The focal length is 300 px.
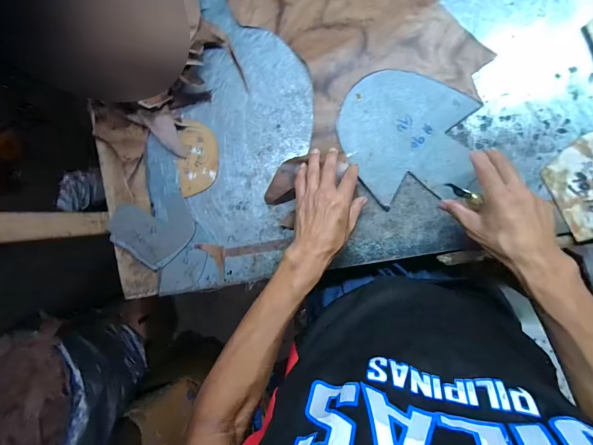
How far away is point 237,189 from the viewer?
0.509 meters

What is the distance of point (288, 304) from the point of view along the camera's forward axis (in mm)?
355

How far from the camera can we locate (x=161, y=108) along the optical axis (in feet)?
1.631

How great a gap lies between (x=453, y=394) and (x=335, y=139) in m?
0.373

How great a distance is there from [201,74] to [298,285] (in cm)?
38.8

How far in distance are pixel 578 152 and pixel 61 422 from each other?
56.11 inches

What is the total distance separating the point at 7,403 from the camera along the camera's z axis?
0.975 m

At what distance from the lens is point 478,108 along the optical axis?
0.458 m

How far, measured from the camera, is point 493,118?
45.5 centimetres

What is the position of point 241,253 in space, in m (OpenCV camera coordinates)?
(-0.092, 0.053, 0.505)

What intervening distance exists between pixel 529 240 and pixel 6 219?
0.630 m

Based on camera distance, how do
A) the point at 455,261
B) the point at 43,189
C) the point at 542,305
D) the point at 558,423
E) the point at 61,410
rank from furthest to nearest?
the point at 43,189 > the point at 61,410 > the point at 455,261 > the point at 542,305 > the point at 558,423

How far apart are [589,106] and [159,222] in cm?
68.7

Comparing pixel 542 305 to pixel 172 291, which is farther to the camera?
pixel 172 291

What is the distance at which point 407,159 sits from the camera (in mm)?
468

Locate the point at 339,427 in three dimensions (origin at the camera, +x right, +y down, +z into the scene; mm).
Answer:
(32, 152, 222)

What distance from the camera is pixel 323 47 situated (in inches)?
18.87

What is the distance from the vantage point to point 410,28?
1.518ft

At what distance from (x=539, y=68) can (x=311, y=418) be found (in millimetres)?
563

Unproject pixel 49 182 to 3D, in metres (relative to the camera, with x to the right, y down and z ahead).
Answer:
(-0.962, -0.157, 1.166)

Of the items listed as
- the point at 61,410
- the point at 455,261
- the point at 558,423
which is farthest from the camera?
the point at 61,410

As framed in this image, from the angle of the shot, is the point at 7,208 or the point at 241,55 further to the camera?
the point at 7,208

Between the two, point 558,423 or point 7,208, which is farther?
point 7,208
